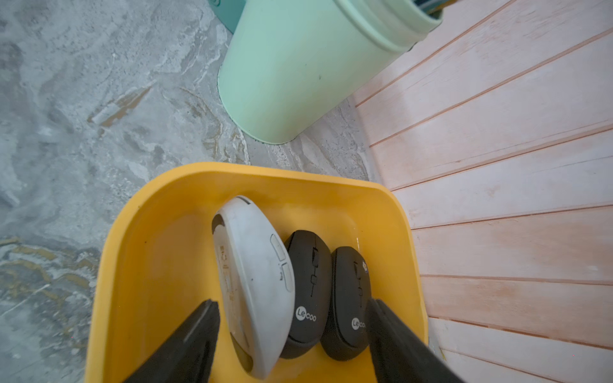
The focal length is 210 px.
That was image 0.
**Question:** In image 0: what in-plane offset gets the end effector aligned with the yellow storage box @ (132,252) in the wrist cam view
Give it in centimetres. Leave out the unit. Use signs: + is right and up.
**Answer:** (-8.9, 0.6)

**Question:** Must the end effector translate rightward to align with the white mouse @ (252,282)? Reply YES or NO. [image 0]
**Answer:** NO

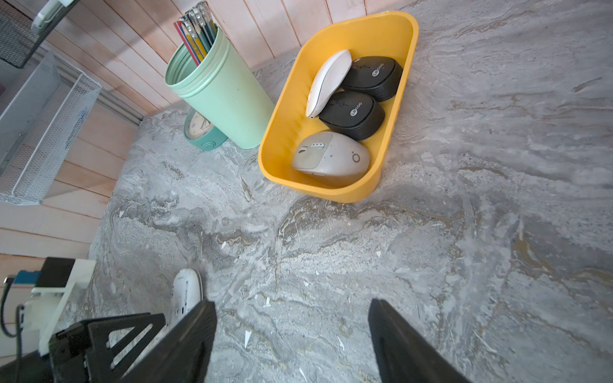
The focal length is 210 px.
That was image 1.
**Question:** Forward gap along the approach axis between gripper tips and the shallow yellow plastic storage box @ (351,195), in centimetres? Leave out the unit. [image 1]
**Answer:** 14.6

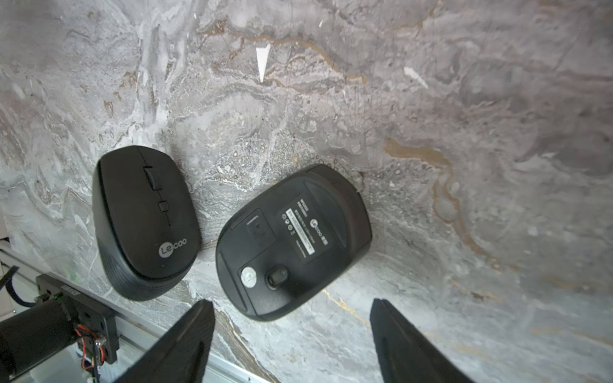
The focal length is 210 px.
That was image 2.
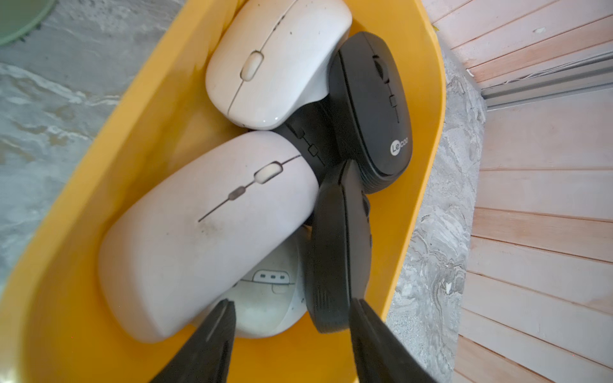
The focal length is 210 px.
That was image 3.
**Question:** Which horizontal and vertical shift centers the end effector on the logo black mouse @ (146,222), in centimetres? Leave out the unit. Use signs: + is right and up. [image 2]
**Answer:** (-9.4, 0.9)

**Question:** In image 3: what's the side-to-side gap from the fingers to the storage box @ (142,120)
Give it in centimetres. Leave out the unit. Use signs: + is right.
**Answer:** -4.9

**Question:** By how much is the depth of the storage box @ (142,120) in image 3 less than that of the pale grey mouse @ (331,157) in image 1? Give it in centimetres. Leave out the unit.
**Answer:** 20.1

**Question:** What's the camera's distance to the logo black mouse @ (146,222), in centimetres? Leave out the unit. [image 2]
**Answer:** 13.6

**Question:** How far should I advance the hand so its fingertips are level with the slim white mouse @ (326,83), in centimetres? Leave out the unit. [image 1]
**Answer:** 28.1

